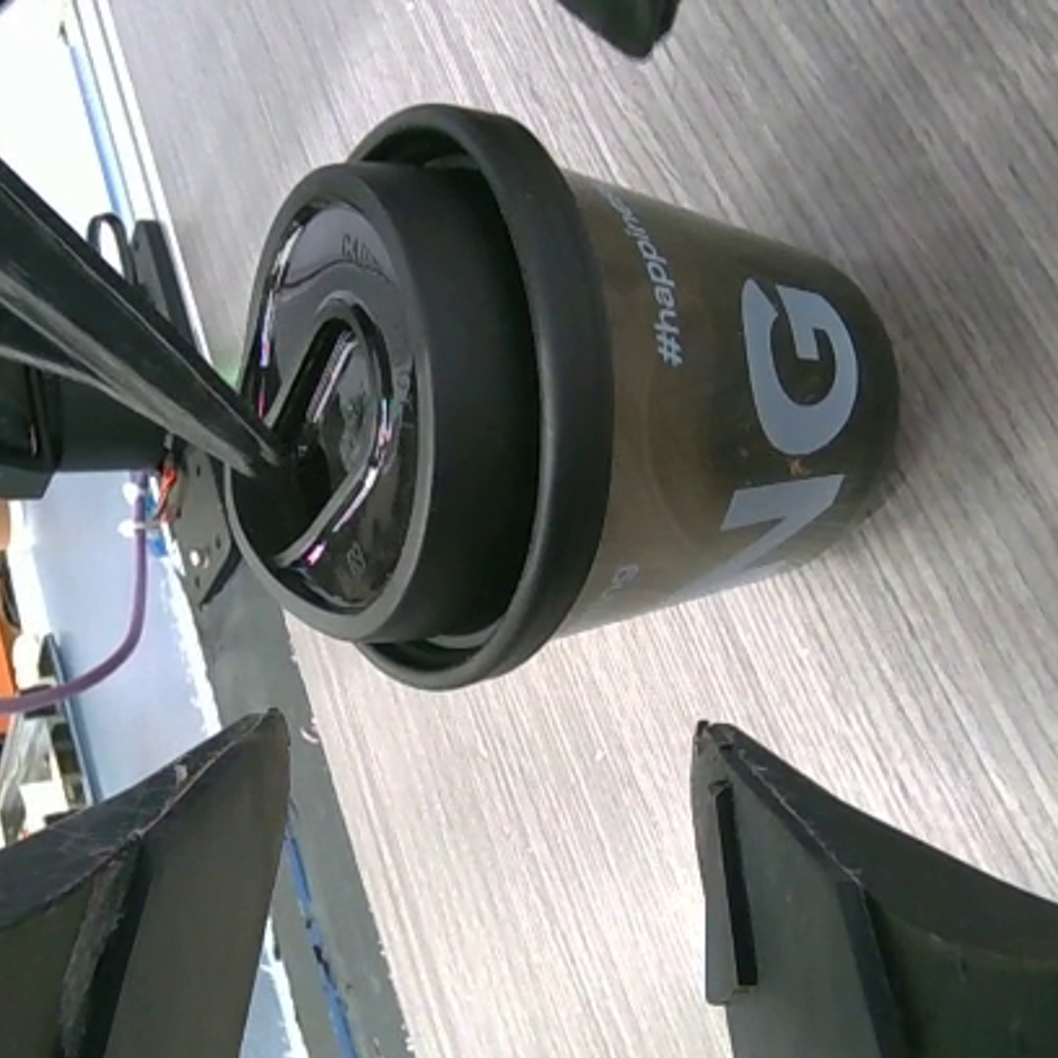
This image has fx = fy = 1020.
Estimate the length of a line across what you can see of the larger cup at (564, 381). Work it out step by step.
Real size ~ 7.9 cm
Edge pixels: (427, 686), (647, 199)
Size in pixels = sqrt((647 - 427)**2 + (686 - 199)**2) = 534 px
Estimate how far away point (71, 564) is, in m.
0.774
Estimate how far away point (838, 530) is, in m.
0.193
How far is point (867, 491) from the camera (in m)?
0.189
